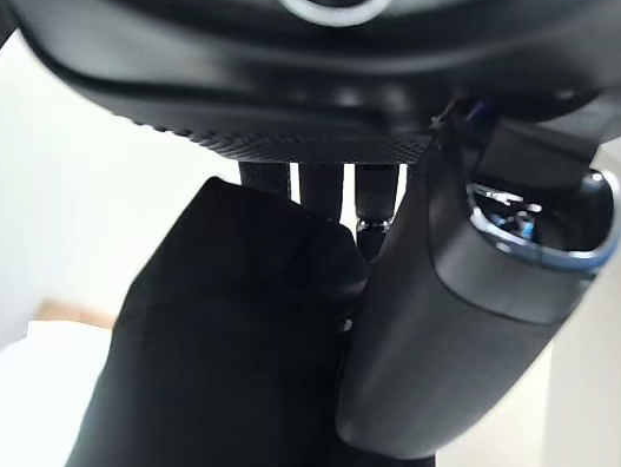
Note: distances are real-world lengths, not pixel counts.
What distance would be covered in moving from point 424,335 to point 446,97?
1.67 inches

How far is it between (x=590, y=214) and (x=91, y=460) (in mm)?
118

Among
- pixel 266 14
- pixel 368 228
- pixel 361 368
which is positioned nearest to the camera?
pixel 266 14

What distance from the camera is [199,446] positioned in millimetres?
90

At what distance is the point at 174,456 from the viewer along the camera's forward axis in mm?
88

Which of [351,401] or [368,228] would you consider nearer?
[351,401]

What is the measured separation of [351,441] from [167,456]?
1.70 inches

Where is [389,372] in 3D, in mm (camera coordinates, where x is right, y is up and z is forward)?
(16, -29, 72)

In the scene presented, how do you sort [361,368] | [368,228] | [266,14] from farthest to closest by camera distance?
[368,228]
[361,368]
[266,14]

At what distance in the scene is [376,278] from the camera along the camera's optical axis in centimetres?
7.4

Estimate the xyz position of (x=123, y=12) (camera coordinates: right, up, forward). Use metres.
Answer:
(-0.026, 0.030, 0.052)

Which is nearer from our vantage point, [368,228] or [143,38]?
[143,38]

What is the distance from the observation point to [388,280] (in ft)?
0.225

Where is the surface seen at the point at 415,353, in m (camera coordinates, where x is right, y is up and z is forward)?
(0.020, -0.023, 0.067)

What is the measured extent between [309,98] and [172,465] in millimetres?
87

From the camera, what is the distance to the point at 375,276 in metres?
0.076

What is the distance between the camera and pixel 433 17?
4.9 centimetres

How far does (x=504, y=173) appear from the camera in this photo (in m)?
0.057

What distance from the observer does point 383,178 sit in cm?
12.7

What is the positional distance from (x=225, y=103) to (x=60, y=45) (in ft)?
0.079

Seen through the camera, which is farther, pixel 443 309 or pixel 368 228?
pixel 368 228

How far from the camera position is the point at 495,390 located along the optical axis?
6.9cm

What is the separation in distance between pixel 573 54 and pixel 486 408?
0.224 feet
